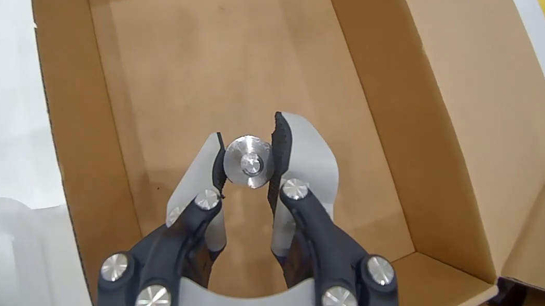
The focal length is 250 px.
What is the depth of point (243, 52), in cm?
20.4
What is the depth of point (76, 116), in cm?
14.4
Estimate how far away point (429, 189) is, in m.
0.17
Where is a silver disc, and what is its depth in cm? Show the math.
Location: (248, 158)
Endpoints: (243, 184), (256, 137)
Apparent span = sqrt((256 - 243)^2 + (184 - 137)^2) = 49 px
Actual span: about 2.2 cm
Depth = focal length * actual span / apparent span = 250 * 2.2 / 49 = 11.2 cm
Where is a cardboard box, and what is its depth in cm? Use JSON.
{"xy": [196, 4], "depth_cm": 20.6}
